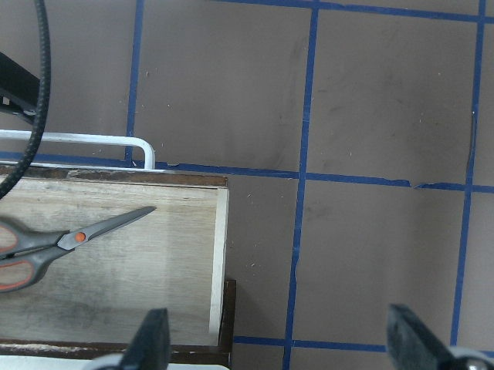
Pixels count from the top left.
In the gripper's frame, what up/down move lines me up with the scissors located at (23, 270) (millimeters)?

In the gripper frame, the vertical correction needed to align with the scissors located at (23, 270) is 49 mm down.

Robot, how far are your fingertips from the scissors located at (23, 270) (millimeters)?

The gap from the gripper tips to the scissors located at (23, 270) is around 317 mm.

